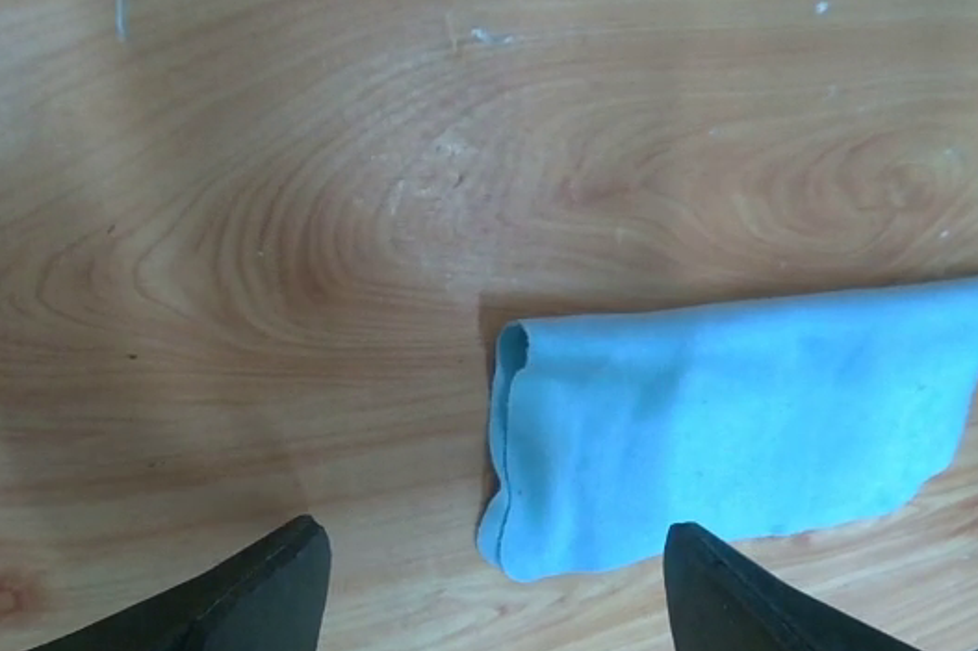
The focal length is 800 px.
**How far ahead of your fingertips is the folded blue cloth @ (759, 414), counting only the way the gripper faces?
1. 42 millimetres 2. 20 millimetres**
1

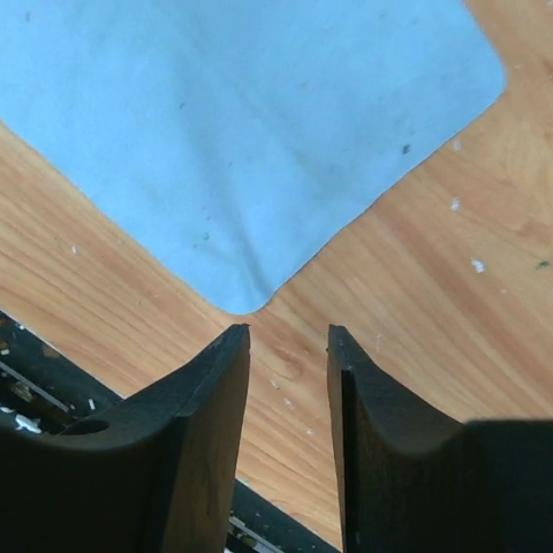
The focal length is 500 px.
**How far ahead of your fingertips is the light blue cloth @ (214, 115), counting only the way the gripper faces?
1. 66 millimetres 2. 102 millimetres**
1

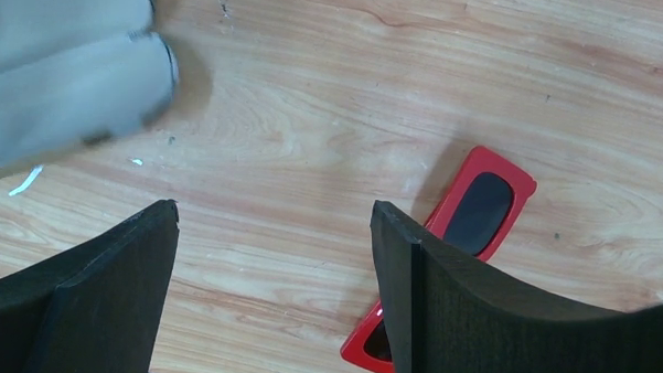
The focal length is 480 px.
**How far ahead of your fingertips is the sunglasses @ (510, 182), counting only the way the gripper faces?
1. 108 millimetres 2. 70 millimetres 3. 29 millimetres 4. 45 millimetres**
2

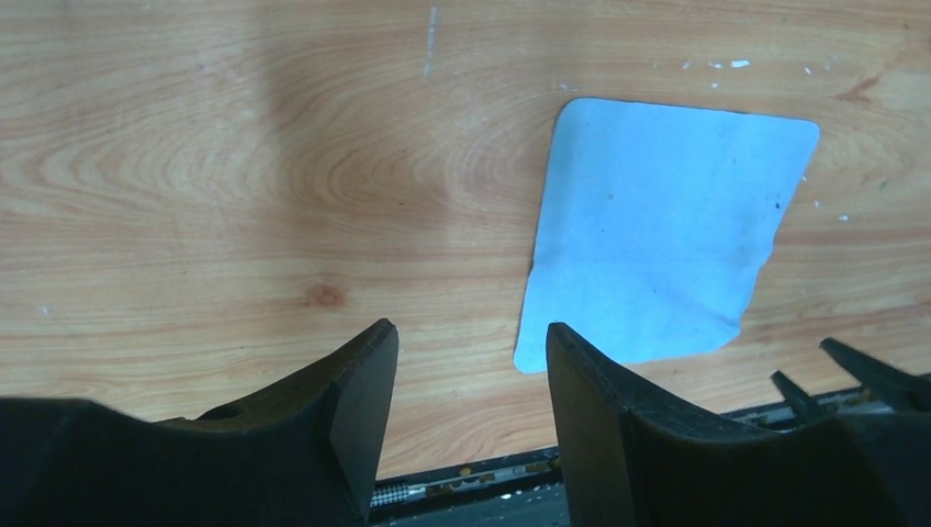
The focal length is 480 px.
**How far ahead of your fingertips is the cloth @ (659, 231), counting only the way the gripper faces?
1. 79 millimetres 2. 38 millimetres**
1

